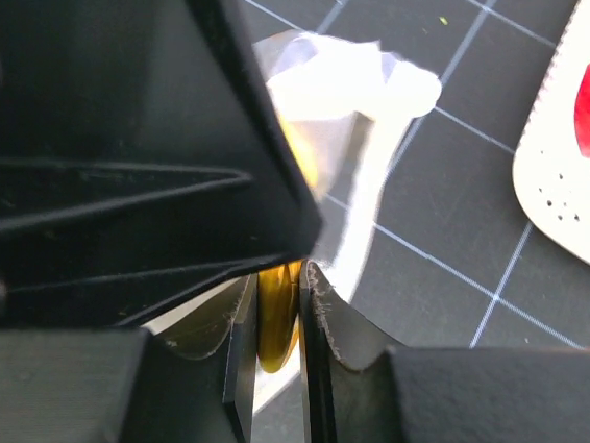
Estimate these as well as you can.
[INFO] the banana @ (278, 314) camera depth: 12.2 cm
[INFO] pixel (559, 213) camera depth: 25.9 cm
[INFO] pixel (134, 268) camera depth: 7.3 cm
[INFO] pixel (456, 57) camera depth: 33.1 cm
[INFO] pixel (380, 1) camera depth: 33.8 cm
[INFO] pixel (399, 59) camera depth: 32.6 cm
